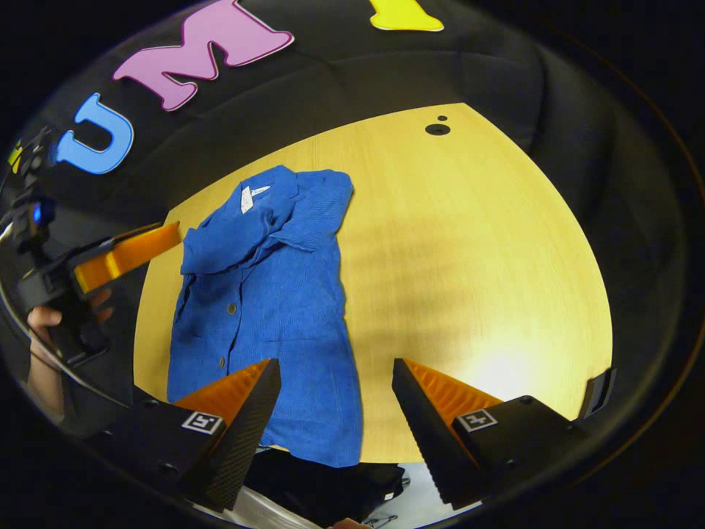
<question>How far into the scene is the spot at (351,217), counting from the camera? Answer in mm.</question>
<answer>390 mm from the camera.</answer>
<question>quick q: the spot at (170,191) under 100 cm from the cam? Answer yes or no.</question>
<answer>yes</answer>
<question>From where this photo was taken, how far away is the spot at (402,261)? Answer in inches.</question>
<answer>Its depth is about 12.8 in.</answer>
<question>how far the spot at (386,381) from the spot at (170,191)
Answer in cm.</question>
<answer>Estimated: 85.5 cm.</answer>
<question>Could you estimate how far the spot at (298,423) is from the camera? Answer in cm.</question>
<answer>About 24.7 cm.</answer>
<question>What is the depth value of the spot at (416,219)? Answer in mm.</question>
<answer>I'd estimate 347 mm.</answer>
